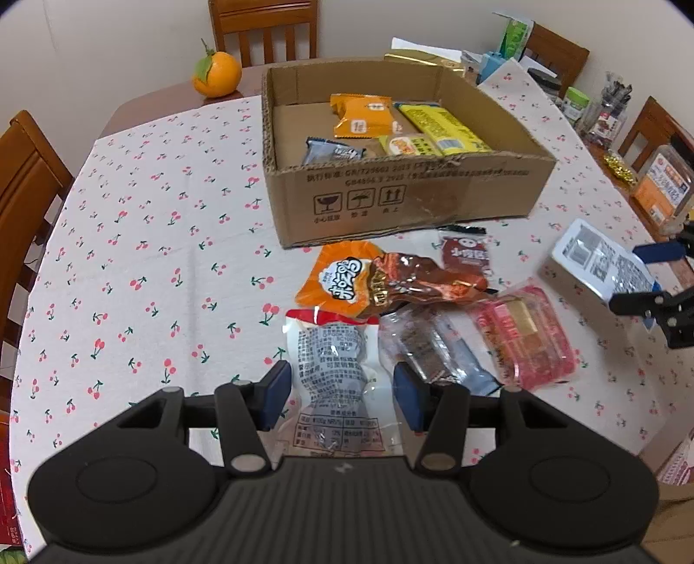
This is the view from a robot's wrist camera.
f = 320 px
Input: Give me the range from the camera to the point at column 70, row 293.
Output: 225 mm
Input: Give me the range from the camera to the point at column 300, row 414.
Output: 136 mm
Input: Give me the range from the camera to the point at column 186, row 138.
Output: 352 mm
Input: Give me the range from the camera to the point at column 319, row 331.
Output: 157 mm
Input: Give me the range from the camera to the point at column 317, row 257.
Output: 253 mm
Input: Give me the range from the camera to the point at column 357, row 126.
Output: 307 mm
